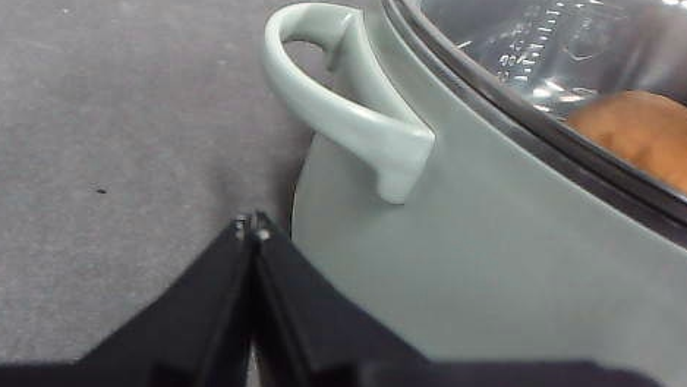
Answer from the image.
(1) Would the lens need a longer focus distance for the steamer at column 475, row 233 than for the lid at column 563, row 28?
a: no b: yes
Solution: a
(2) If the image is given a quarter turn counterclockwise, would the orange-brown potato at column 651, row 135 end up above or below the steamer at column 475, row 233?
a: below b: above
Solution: b
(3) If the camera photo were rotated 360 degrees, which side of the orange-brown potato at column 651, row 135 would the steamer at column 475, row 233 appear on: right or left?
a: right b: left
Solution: b
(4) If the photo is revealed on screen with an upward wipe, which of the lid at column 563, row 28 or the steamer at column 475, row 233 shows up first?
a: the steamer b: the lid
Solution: a
